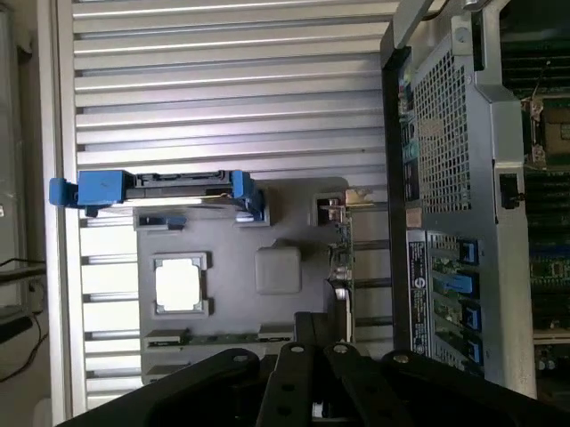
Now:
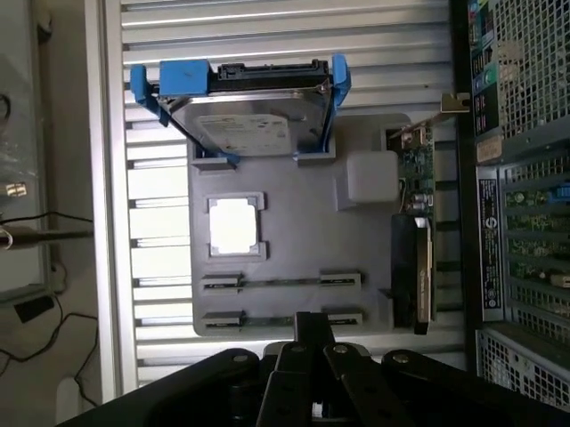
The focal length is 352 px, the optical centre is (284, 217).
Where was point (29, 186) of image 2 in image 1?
[7, 207]
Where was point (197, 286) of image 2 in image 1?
[144, 341]
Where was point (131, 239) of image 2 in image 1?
[83, 295]
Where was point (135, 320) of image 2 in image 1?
[86, 372]
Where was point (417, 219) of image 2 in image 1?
[337, 291]
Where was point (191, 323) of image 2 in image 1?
[139, 374]
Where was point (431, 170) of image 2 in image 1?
[350, 246]
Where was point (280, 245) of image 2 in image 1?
[223, 302]
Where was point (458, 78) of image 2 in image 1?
[389, 147]
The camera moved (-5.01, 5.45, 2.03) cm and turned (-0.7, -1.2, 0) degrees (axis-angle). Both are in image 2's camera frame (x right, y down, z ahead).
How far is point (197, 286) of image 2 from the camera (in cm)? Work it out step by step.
In image 1: (144, 341)
Lens distortion: small
Corrected for the turn = (144, 341) rotated by (0.7, 1.2, 0) degrees = (153, 335)
Shift in y = 335 - 286 = 49 px
Pixels from centre = 335 - 217 = 118 px
Depth = (focal length · move down - pixels from centre · move ahead) / shift = (352 · 5.45 - 118 · 2.03) / 49 = (1918.4 - 239.54) / 49 = 1678.86 / 49 = 34.3 cm
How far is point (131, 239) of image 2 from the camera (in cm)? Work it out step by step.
In image 1: (83, 295)
Lens distortion: small
Corrected for the turn = (83, 295) rotated by (0.7, 1.2, 0) degrees = (93, 290)
Shift in y = 290 - 239 = 51 px
Pixels from centre = 290 - 217 = 73 px
Depth = (focal length · move down - pixels from centre · move ahead) / shift = (352 · 5.45 - 73 · 2.03) / 51 = (1918.4 - 148.19) / 51 = 1770.21 / 51 = 34.7 cm
